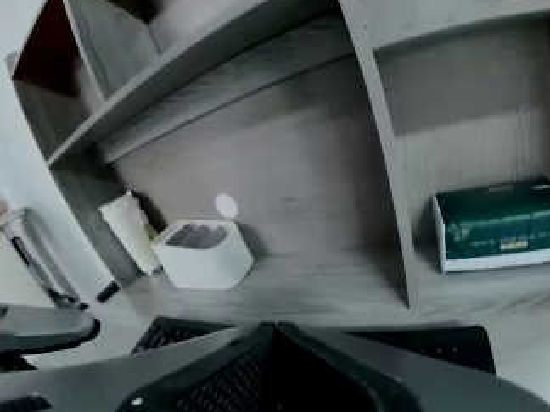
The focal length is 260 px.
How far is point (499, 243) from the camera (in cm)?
22.8
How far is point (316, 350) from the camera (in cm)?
8.3
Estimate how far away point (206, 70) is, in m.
0.336
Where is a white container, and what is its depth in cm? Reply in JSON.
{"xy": [206, 255], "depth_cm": 41.0}
